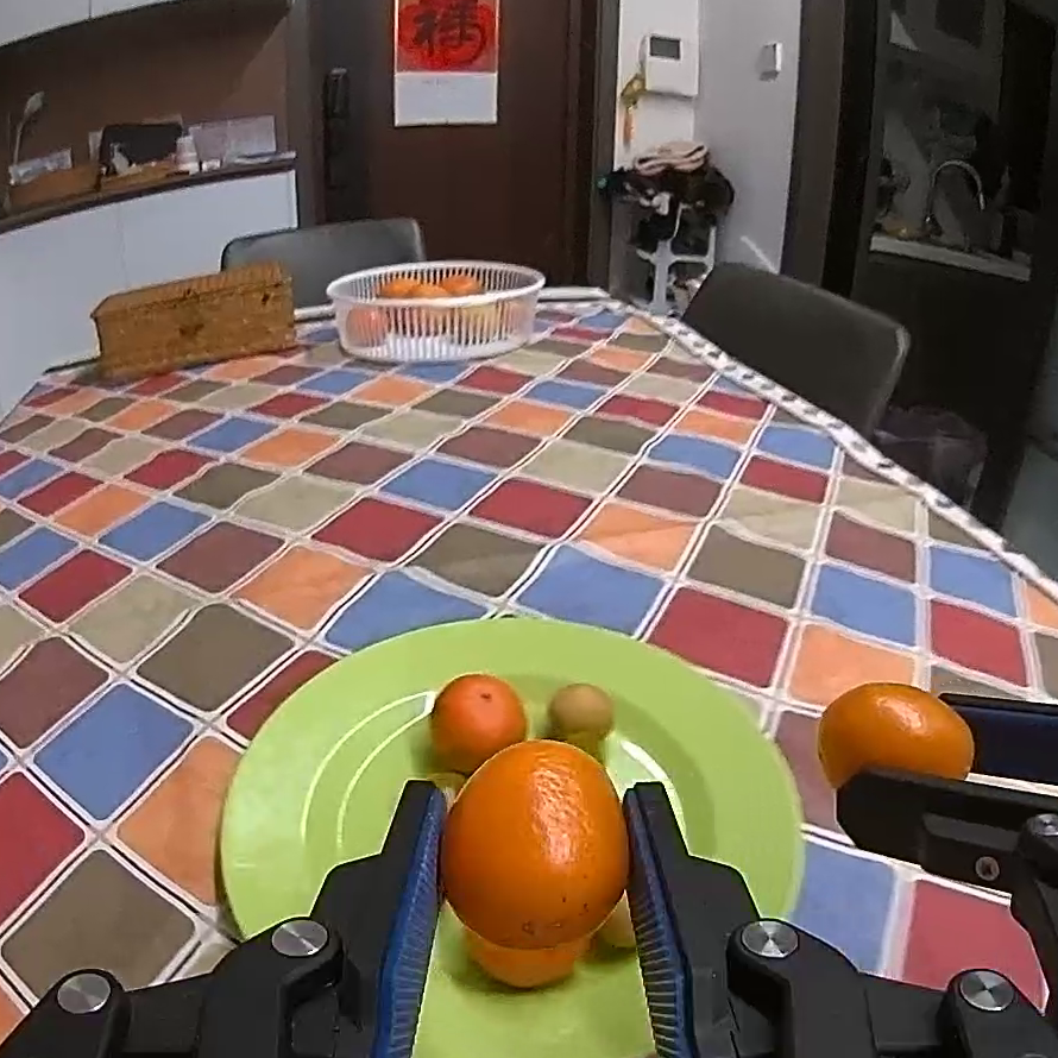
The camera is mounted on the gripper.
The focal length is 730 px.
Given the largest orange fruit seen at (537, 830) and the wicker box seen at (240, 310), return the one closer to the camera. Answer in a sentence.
The largest orange fruit is closer.
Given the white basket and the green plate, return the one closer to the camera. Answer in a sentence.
The green plate is closer.
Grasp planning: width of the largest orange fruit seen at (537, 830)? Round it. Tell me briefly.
Around 3 cm, I'd say.
